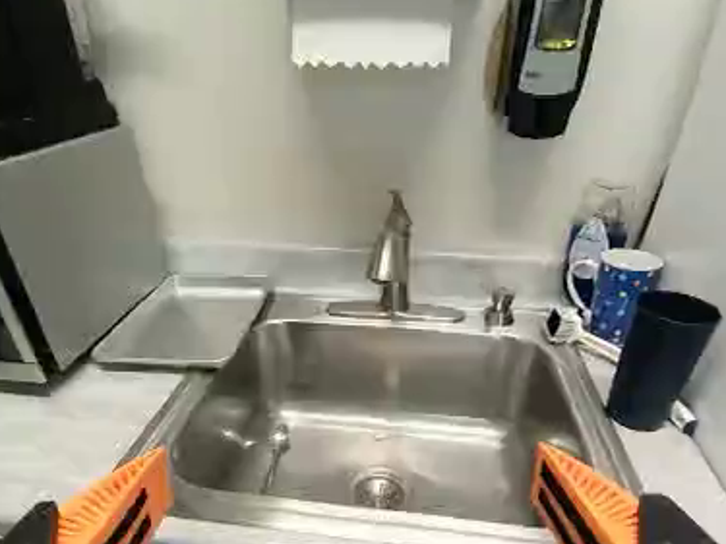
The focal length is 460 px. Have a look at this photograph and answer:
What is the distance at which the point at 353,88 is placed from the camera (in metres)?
0.842

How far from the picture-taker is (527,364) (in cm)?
79.8

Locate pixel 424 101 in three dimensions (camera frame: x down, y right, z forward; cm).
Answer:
(-27.9, 10.3, 83.9)

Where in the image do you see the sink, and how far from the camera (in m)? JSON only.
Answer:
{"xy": [424, 392], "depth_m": 0.869}

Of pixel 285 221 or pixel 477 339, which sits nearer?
pixel 477 339

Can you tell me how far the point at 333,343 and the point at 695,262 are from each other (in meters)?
0.572

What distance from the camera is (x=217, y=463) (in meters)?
0.672

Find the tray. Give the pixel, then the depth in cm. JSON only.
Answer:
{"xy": [182, 324], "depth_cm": 83.0}

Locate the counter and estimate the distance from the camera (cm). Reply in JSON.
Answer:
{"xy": [0, 450], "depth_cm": 55.0}

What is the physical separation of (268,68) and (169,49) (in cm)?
16.8

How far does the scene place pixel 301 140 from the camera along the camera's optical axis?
2.903 feet

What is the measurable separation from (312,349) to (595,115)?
621 mm

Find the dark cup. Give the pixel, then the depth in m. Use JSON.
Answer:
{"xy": [665, 362], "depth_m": 0.544}

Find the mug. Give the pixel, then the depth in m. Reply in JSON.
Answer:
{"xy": [622, 291], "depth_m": 0.738}

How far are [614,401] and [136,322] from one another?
0.776 metres

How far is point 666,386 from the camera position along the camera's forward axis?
21.97 inches

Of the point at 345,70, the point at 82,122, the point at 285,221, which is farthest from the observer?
the point at 285,221

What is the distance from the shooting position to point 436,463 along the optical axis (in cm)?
80.1

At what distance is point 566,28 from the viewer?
2.274 feet

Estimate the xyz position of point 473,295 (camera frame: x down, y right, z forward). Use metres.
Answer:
(0.051, 0.221, 0.939)

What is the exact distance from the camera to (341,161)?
893 millimetres

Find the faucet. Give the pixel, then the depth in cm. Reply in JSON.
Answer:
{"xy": [393, 260], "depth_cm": 64.0}

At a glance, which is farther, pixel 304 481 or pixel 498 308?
pixel 498 308
